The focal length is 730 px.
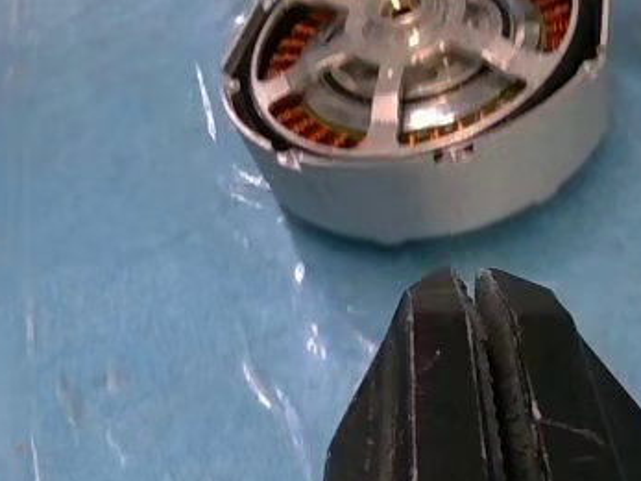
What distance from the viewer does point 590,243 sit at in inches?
6.21

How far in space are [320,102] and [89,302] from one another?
0.081 metres

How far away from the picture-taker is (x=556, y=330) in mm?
76

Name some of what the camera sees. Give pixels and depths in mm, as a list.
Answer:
- motor housing (422, 86): 158 mm

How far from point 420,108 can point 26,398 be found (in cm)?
11.7

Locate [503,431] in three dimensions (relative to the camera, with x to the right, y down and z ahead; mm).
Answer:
(17, 18, 68)

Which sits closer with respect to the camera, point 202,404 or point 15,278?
point 202,404

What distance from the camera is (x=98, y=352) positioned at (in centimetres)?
18.4

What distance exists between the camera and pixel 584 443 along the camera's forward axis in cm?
6.3

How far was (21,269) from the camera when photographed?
214 millimetres

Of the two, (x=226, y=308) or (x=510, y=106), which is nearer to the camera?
(x=510, y=106)

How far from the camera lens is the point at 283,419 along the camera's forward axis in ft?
0.510

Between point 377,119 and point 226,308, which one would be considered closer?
point 377,119

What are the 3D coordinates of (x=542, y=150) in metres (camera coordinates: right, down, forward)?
(0.045, -0.018, 0.143)

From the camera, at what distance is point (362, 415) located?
0.071 meters

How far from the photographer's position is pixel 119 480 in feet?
0.522
